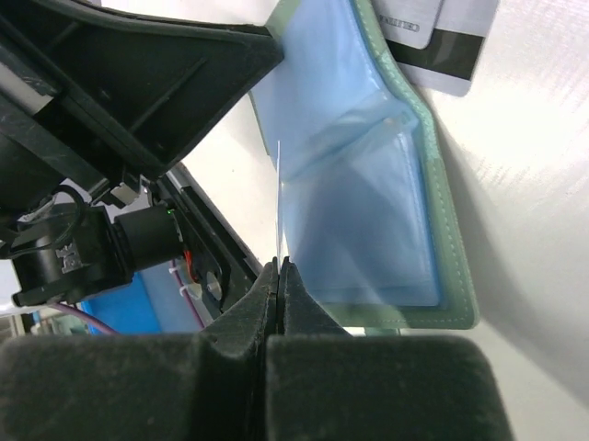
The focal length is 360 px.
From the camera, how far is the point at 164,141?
6.47 inches

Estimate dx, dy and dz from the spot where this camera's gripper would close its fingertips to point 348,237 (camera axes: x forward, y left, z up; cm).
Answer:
(1.7, -3.0, 1.3)

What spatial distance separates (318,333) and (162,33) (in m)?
0.133

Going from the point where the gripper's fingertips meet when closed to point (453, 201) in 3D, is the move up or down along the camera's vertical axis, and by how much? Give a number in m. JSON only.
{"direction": "up", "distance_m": 0.027}

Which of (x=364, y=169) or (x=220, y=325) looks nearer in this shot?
(x=220, y=325)

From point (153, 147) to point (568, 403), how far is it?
186 mm

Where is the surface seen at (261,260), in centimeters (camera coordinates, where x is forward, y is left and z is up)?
(27.6, 2.7, -2.9)

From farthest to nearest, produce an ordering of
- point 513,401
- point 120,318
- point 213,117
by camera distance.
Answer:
point 120,318, point 213,117, point 513,401

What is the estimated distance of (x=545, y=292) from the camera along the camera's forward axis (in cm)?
11.5

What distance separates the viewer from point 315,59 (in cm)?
15.3

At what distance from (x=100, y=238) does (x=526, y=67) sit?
13.23 inches

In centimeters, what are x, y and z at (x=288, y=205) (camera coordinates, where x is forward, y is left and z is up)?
(19.8, 0.5, 0.9)

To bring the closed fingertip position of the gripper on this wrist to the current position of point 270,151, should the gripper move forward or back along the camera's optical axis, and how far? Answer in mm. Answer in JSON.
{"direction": "forward", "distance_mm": 54}

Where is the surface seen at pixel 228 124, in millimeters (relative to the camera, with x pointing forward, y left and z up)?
(256, 48, 70)

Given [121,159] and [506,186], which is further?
[121,159]

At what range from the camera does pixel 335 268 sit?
0.176 meters

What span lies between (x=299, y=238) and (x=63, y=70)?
125mm

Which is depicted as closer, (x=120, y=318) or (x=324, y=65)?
(x=324, y=65)

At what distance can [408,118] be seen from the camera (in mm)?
129

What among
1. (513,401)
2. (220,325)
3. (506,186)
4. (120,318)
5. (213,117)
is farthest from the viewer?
(120,318)

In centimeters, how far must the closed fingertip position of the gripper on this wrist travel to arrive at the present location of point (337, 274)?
3.7

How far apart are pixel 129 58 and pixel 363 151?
0.335ft

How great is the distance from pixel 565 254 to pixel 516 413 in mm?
70

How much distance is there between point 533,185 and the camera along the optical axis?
0.109 m

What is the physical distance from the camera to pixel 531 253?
0.115m

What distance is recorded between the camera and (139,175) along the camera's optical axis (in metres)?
0.159

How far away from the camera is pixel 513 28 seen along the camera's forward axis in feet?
0.334
